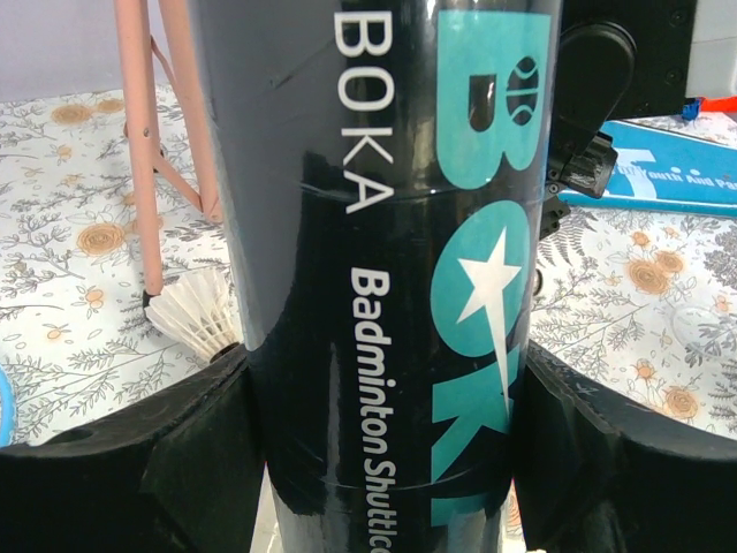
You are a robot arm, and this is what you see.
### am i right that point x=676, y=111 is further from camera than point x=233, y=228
yes

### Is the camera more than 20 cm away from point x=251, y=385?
no

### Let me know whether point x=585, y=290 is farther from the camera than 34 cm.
yes

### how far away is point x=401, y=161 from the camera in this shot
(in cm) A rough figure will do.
7

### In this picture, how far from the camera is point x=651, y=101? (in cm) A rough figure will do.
20

